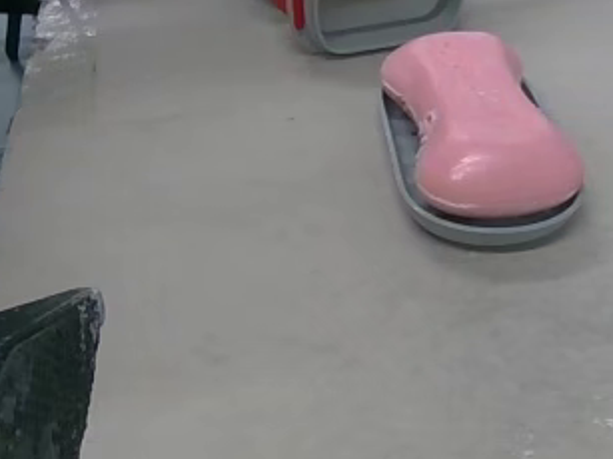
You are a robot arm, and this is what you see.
> If you measured from the camera, how much farther would point (394, 64) be than point (584, 260)? No need to be exact.
5 cm.
> How far does the camera sit from point (402, 34)? No need to be exact.
32 cm.
> What distance is point (288, 278) from the camera at? No need to be exact.
21 cm.
> From the camera, how far is point (240, 98)? No need to be exact.
29 cm.
> Depth estimate for point (156, 238), please. No need to be exact.
23 cm.
> From where this photo was taken, how far away is point (480, 164)? No need to be exact.
21 cm.
> How far does point (480, 164) sit from point (394, 64)? No need to be exact.
6 cm.
